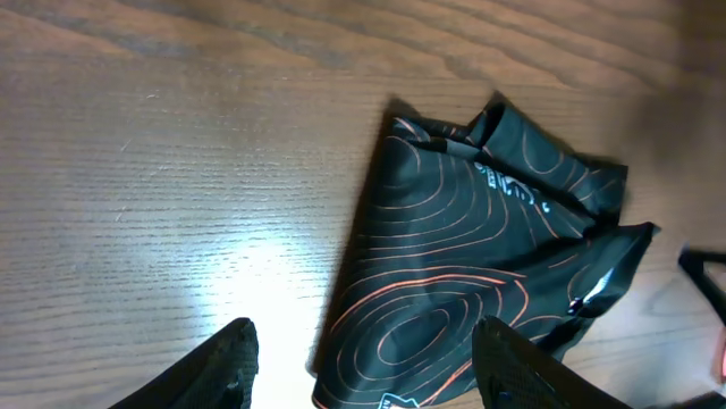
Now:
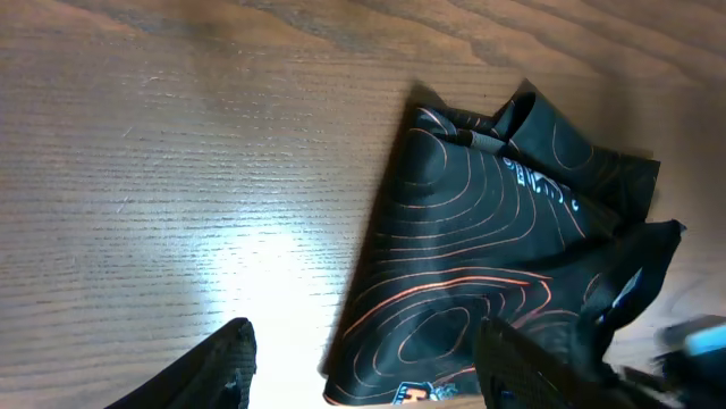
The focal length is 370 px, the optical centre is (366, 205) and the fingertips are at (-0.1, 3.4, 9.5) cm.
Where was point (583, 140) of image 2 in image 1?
[552, 146]
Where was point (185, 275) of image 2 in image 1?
[180, 280]
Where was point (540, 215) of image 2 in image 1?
[512, 216]
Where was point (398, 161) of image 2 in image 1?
[377, 168]
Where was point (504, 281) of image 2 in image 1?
[479, 279]
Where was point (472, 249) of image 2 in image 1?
[448, 249]
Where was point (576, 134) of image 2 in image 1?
[545, 141]
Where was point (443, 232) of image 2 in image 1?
[418, 232]
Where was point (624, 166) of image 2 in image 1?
[592, 170]
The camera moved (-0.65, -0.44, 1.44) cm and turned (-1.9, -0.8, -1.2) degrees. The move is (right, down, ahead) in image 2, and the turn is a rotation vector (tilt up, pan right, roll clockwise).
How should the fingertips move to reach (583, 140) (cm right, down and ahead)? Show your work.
Match in image 1: (552, 146)
Lens distortion: small
Corrected for the turn = (552, 146) rotated by (1.9, 0.8, 1.2) degrees = (561, 137)
Shift in x = 561 - 583 = -22 px
Pixels from centre = 561 - 366 = 195 px
Depth = (focal length * move right - pixels from centre * move ahead) / shift = (370 * (-0.65) - 195 * 1.44) / (-22) = (-240.5 - 280.8) / (-22) = -521.3 / (-22) = 23.7 cm
Right of the camera ≈ 14.1 cm
Down from the camera ≈ -4.2 cm
Offset = (right, down, depth) - fingertips = (14.1, -4.2, 23.7) - (-0.1, 3.4, 9.5) = (14.2, -7.6, 14.2) cm
Between the fingers? no
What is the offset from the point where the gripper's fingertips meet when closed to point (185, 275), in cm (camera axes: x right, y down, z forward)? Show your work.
Match in image 1: (180, 280)
Lens distortion: small
Corrected for the turn = (180, 280) rotated by (1.9, 0.8, 1.2) degrees = (186, 263)
Shift in y = 263 - 275 = -12 px
Pixels from centre = 263 - 205 = 58 px
Depth = (focal length * move down - pixels from centre * move ahead) / shift = (370 * (-0.44) - 58 * 1.44) / (-12) = (-162.8 - 83.52) / (-12) = -246.32 / (-12) = 20.5 cm
Right of the camera = (x - centre x) * depth / focal length = (185 - 366) * 20.5 / 370 = -10.0 cm
Down from the camera = (y - centre y) * depth / focal length = (275 - 205) * 20.5 / 370 = 3.9 cm
Offset = (right, down, depth) - fingertips = (-10.0, 3.9, 20.5) - (-0.1, 3.4, 9.5) = (-9.9, 0.5, 11.0) cm
Between the fingers? no
